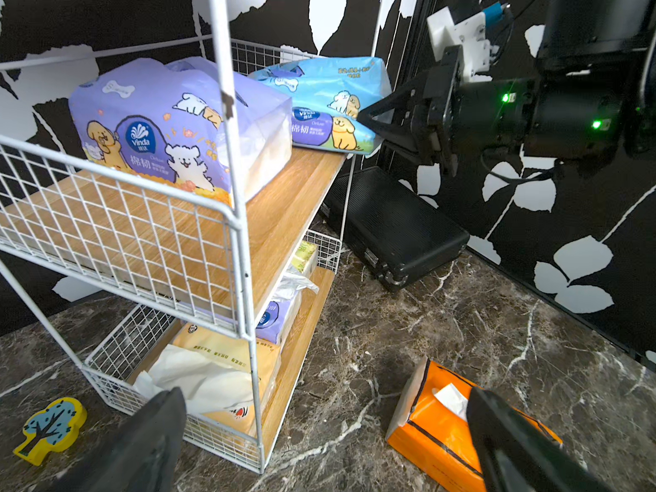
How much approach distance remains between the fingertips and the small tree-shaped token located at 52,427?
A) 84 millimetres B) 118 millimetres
B)
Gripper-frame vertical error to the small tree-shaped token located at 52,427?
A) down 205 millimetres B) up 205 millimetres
A)
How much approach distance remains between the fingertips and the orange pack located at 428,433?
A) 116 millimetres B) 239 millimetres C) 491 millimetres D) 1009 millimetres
A)
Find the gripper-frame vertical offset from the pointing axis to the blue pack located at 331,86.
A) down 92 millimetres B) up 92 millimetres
B)
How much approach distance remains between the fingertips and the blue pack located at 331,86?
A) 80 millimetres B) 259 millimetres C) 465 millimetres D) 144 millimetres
B)
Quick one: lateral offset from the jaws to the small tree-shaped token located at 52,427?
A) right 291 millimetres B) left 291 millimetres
B)
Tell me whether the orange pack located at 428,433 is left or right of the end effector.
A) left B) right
B)
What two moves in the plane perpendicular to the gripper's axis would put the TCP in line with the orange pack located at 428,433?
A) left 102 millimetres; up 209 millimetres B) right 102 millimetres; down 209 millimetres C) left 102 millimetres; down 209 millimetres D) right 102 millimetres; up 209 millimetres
B)
